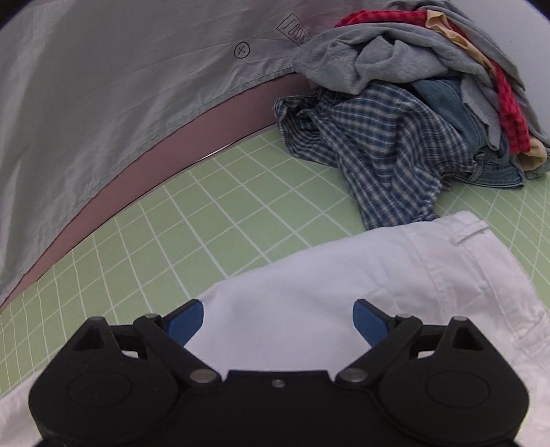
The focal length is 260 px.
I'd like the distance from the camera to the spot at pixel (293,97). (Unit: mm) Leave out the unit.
306
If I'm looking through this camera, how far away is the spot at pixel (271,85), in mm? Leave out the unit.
343
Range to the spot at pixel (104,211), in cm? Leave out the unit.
27.5
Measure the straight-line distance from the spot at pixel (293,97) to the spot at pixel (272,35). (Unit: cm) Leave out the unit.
11.7
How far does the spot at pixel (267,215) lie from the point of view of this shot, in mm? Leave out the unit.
264
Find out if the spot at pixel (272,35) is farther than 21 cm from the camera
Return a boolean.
true
